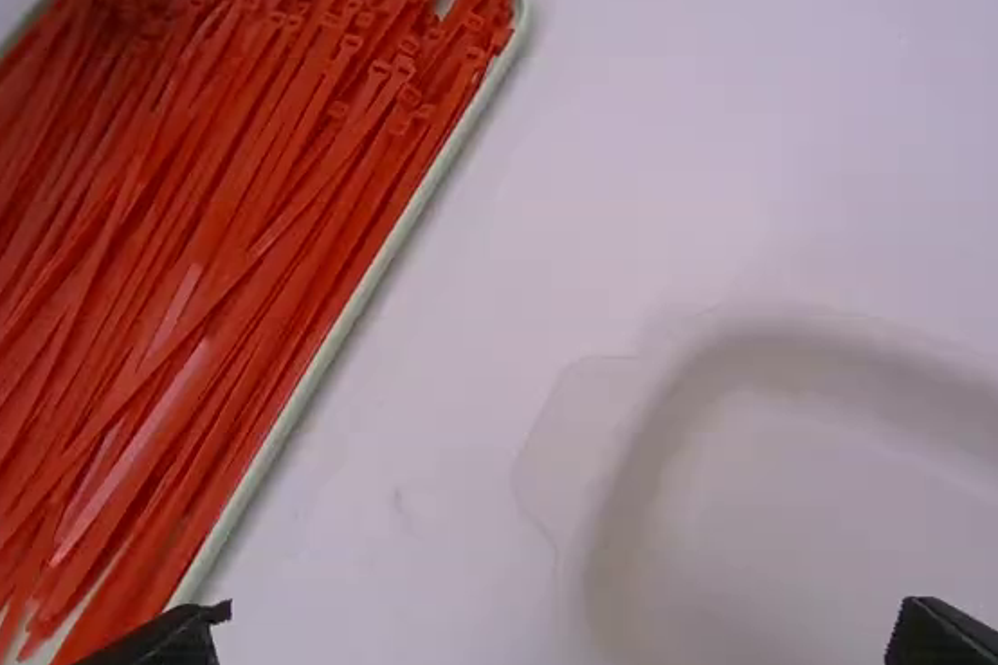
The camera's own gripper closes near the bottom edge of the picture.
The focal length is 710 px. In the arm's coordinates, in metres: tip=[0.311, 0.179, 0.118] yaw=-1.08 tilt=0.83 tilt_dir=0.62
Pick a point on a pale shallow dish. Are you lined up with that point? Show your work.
Pale shallow dish: at (744, 487)
Spot straight below the gripper: (619, 651)
Gap right in the picture ≈ 0.044 m
Gap up in the picture ≈ 0.053 m
Picture right, in the arm's axes = (cos(yaw), sin(yaw)) = (cos(-1.08), sin(-1.08)) = (0.471, -0.882)
Picture up, in the arm's axes = (-sin(yaw), cos(yaw)) = (0.882, 0.471)
Move = gap right · picture right + gap up · picture up = 0.044 · (0.471, -0.882) + 0.053 · (0.882, 0.471) = (0.067, -0.014) m
Goal = tip + move = (0.311, 0.179) + (0.067, -0.014) = (0.378, 0.165) m
Length of the move = √(0.067² + (-0.014)²) = 0.068 m
Lined up (within 0.02 m)? 0.068 ≥ 0.02, so no
